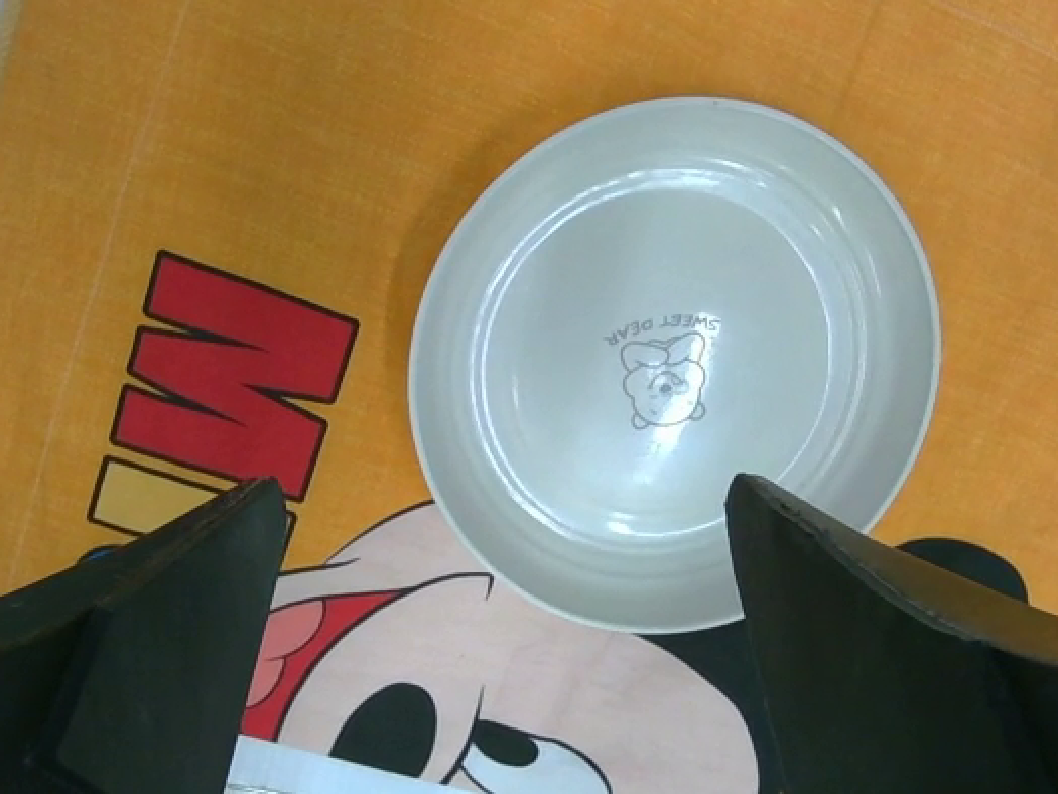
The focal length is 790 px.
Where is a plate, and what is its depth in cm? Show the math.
Location: (682, 303)
Endpoints: (446, 513), (898, 203)
Apparent span = √((898 − 446)² + (513 − 203)²) = 548 px
True span ≈ 19.5 cm
Distance = focal length × true span ÷ apparent span = 790 × 19.5 ÷ 548 = 28.1 cm
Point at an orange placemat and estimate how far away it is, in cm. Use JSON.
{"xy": [256, 111], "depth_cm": 26.9}
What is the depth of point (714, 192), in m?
0.285
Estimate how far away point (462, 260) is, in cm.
26.9
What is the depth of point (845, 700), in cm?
9.7
